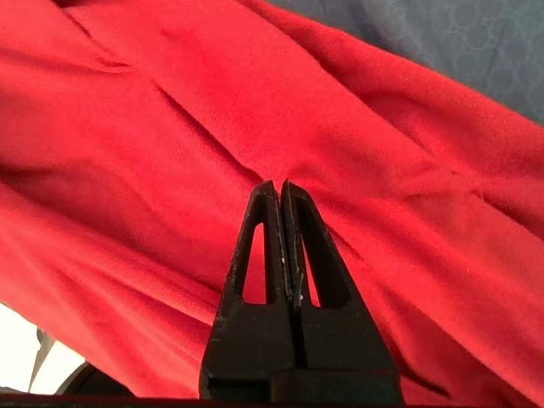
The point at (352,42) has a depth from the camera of 12.2 centimetres.
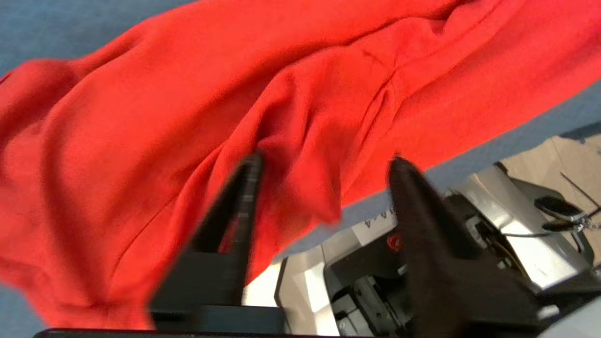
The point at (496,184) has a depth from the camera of 50.2 centimetres.
